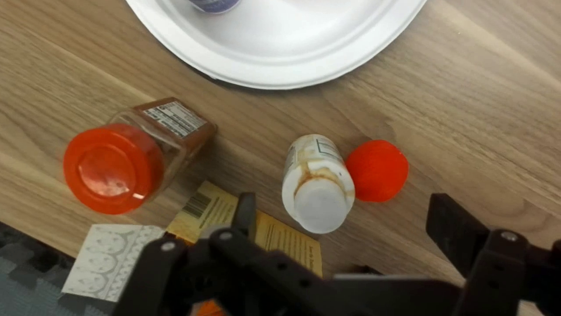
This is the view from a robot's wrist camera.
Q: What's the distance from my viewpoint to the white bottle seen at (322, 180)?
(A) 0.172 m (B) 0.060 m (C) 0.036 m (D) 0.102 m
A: A
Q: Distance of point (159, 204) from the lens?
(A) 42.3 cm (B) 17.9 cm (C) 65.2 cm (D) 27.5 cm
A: D
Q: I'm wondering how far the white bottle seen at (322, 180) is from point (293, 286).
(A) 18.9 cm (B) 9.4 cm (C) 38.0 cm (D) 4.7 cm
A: B
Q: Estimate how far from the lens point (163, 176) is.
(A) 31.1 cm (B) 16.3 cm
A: B
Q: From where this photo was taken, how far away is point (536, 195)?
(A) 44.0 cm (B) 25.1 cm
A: B
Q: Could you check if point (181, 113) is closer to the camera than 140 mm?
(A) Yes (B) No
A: B
